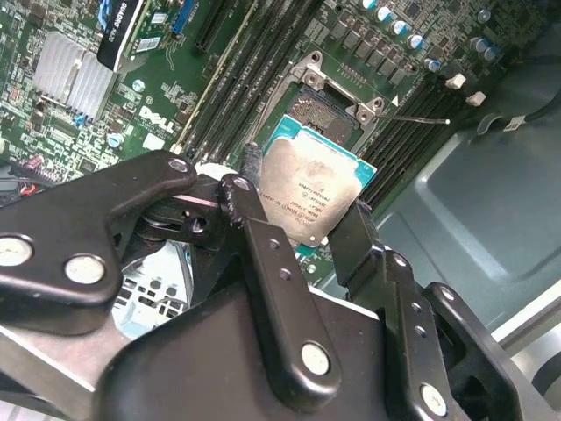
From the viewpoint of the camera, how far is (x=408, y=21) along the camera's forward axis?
22.8 centimetres

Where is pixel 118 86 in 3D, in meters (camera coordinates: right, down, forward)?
(-0.113, -0.086, 0.243)

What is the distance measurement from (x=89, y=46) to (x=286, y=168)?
0.604 ft

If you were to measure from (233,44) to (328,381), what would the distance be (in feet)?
0.734

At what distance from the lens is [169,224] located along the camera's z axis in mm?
108

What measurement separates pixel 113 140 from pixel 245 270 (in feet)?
0.705

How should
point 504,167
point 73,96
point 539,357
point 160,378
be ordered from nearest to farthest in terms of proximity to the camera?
point 160,378, point 504,167, point 73,96, point 539,357

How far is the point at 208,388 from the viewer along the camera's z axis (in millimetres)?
56

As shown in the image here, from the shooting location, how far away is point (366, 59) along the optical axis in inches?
9.31

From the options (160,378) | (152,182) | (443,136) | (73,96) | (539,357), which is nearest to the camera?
(160,378)

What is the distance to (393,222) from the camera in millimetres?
279

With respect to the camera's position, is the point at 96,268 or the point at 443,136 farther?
the point at 443,136

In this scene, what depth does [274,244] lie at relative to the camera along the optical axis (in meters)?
0.087

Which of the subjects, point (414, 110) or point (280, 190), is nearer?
point (280, 190)

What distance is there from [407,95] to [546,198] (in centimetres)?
11.6

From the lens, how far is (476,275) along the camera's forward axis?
18.8 cm

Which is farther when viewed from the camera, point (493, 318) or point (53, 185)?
point (53, 185)

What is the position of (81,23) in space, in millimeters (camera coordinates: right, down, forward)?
(-129, -121, 224)

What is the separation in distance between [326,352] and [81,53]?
24.8 cm

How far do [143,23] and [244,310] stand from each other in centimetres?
15.3

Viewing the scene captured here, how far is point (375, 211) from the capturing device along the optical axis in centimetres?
29.3

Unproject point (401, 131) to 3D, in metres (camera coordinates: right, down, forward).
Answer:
(0.092, -0.058, 0.258)

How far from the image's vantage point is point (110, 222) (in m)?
0.075
